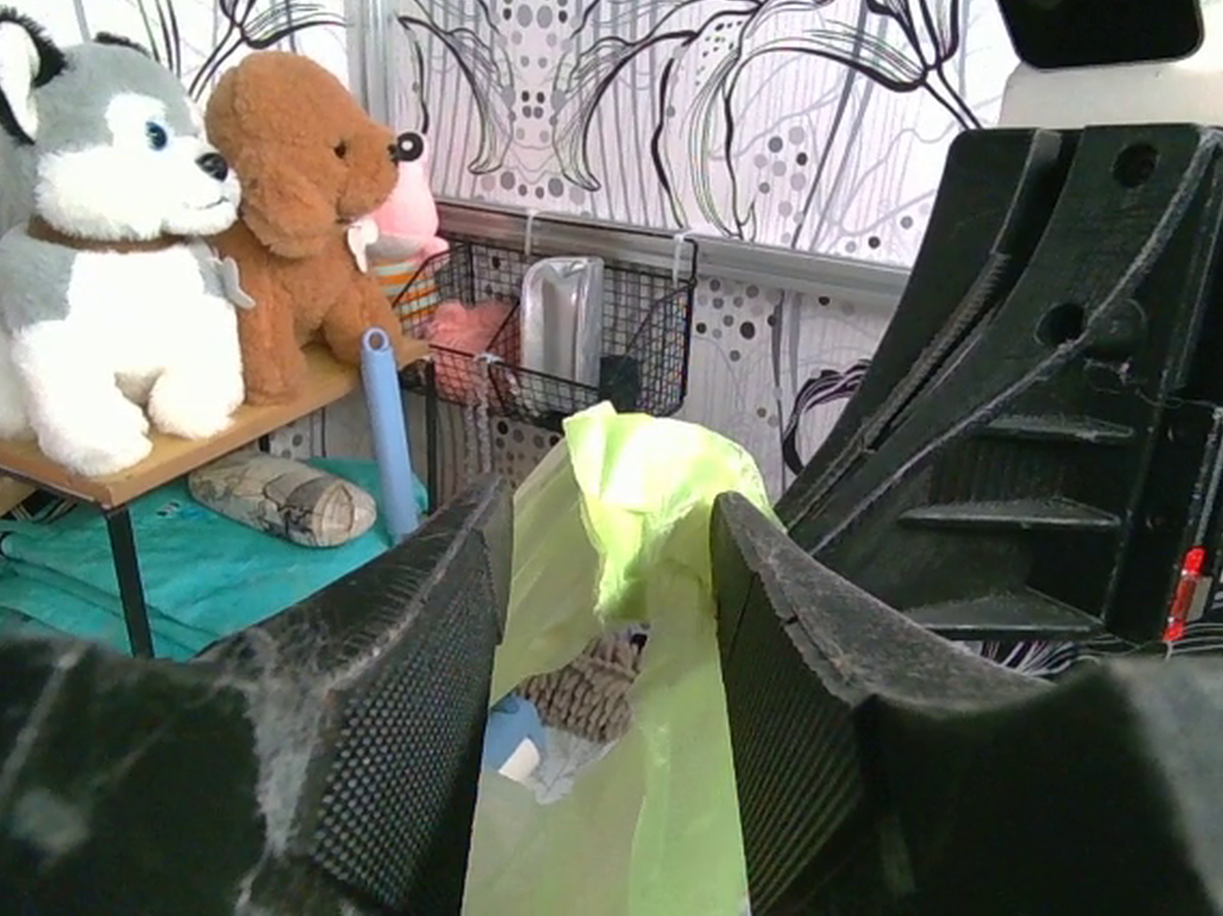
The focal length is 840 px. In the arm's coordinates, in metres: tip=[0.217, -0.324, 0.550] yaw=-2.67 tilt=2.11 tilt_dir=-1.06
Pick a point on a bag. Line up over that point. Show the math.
Bag: at (611, 512)
Going straight down, the gripper lands at: (608, 499)
Gap right in the image ~ 0.001 m
Gap up in the image ~ -0.002 m
Image right, in the arm's axes = (cos(yaw), sin(yaw)) = (cos(-2.67), sin(-2.67)) = (-0.891, -0.454)
Image up, in the arm's axes = (-sin(yaw), cos(yaw)) = (0.454, -0.891)
Move = gap right * image right + gap up * image up = 0.001 * (-0.891, -0.454) + (-0.002) * (0.454, -0.891) = (-0.002, 0.001) m
New position = tip + move = (0.217, -0.324) + (-0.002, 0.001) = (0.215, -0.323) m
Distance to move = sqrt((-0.002)**2 + 0.001**2) = 0.002 m
Lined up before the move (within 0.02 m)? 0.002 < 0.02, so yes
